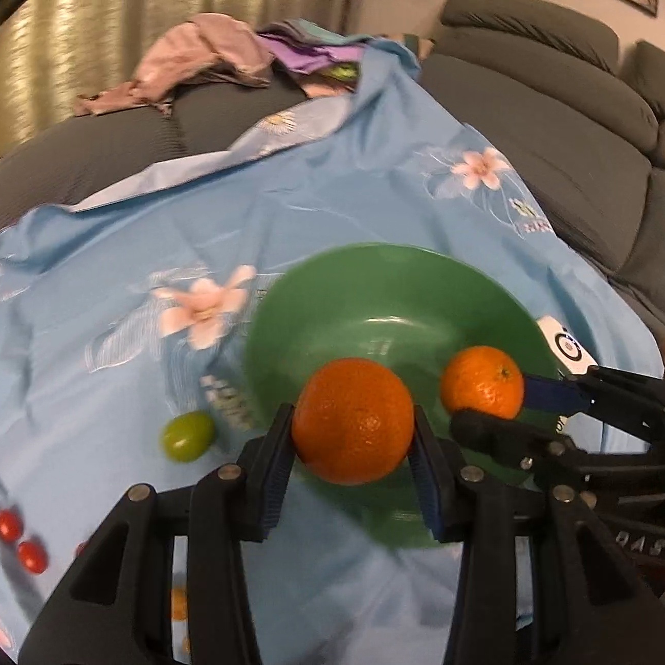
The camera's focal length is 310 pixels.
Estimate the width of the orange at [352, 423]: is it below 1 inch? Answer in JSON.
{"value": false}

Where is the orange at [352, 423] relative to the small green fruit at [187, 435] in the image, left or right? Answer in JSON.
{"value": "right"}

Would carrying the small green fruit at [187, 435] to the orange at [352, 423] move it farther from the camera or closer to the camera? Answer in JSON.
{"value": "closer"}

